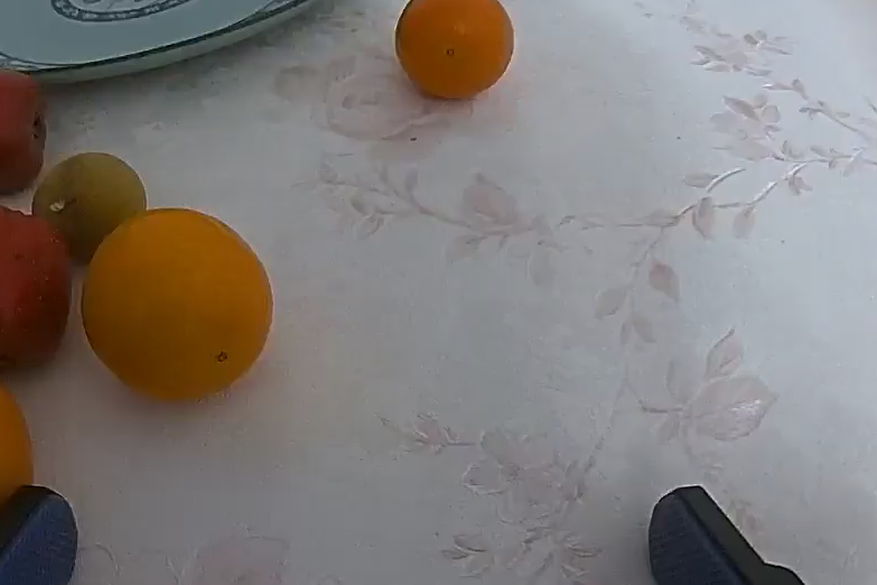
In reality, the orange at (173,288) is 3 cm wide.
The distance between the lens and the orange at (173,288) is 11 cm.
